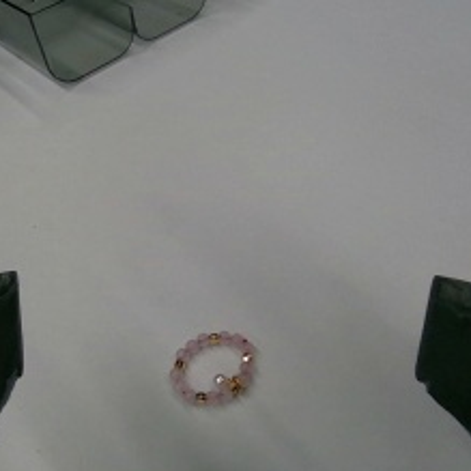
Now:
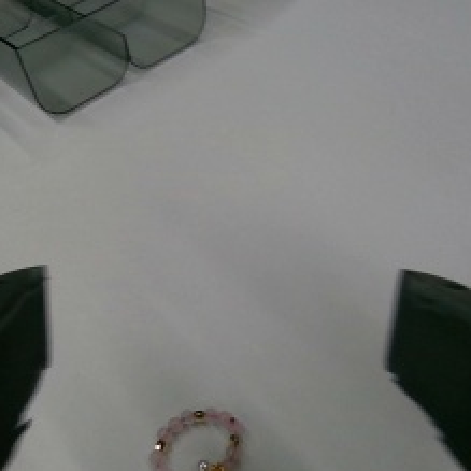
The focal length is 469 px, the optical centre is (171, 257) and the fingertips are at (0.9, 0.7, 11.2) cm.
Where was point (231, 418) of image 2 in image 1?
[243, 339]
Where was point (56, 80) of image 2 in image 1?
[64, 51]
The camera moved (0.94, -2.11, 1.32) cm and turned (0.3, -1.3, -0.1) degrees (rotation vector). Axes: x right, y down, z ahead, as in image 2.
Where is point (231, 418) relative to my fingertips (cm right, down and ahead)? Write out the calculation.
Same point in image 1: (243, 339)
Lens distortion: small
Corrected for the turn = (243, 339) rotated by (-0.3, 1.3, 0.1) degrees = (254, 342)
Parallax in y = 342 - 418 = -76 px
Pixels from centre = 342 - 257 = 85 px
Depth = (focal length * move down - pixels from centre * move ahead) / parallax = (469 * (-2.11) - 85 * 1.32) / (-76) = (-989.59 - 112.2) / (-76) = -1101.79 / (-76) = 14.5 cm
Right of the camera = (x - centre x) * depth / focal length = (231 - 171) * 14.5 / 469 = 1.9 cm
Down from the camera = (y - centre y) * depth / focal length = (418 - 257) * 14.5 / 469 = 5.0 cm
Offset = (right, down, depth) - fingertips = (1.9, 5.0, 14.5) - (0.9, 0.7, 11.2) = (1.0, 4.3, 3.3) cm
Is that point where the fingertips would close? no
